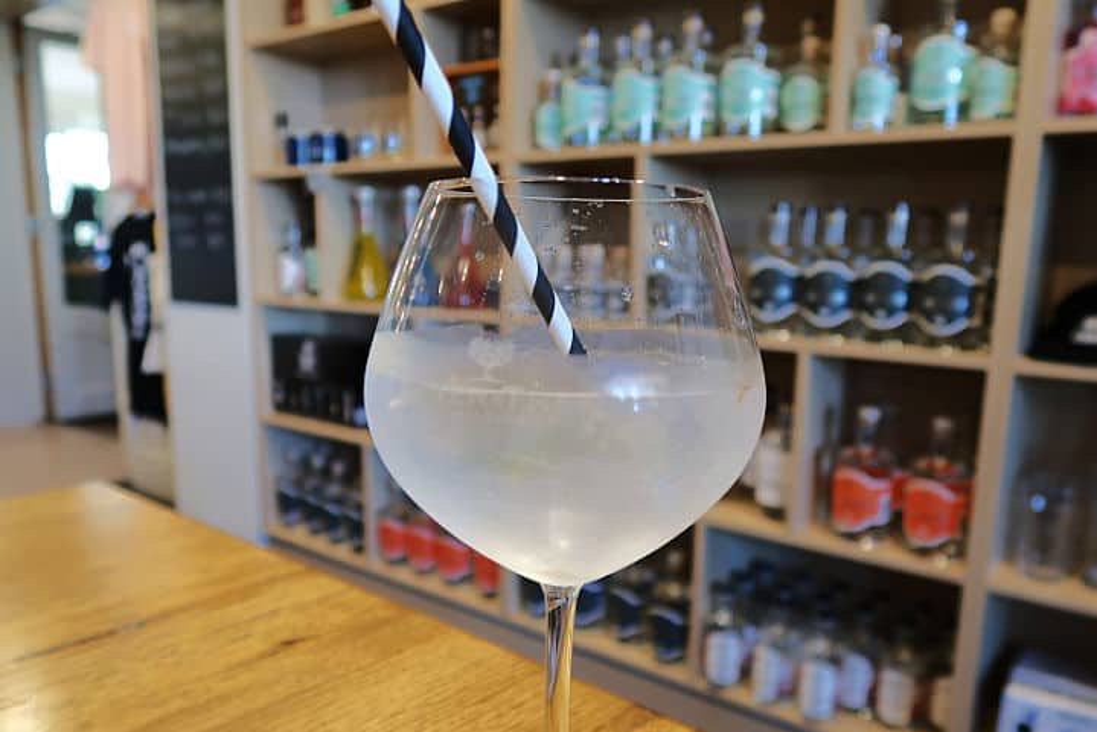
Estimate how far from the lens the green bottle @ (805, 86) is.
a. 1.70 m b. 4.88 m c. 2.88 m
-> a
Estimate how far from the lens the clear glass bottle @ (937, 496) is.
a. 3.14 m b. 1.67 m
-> b
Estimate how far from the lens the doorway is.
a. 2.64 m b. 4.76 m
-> b
